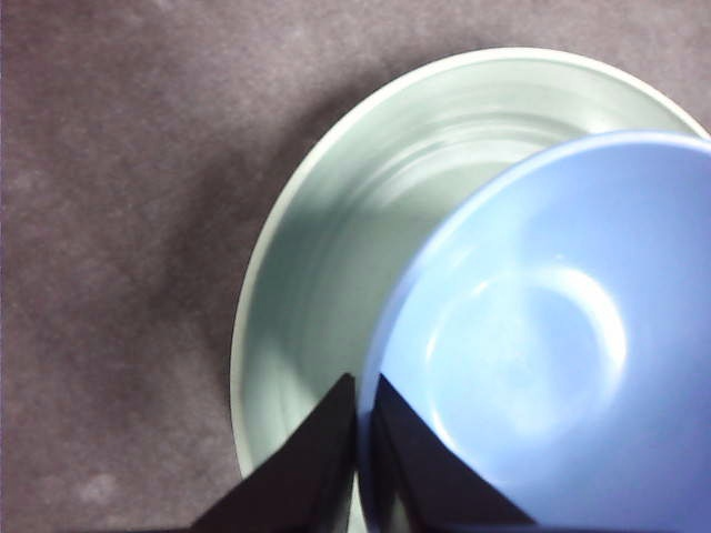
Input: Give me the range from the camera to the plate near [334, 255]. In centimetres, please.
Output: 15.9 centimetres
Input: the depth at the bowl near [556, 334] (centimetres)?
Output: 16.6 centimetres
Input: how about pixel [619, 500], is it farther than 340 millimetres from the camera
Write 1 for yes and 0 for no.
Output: 0
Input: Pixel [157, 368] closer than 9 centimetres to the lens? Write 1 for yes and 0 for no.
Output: 0
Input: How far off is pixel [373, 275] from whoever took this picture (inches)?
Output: 6.6 inches
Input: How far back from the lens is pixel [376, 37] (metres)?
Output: 0.179 metres
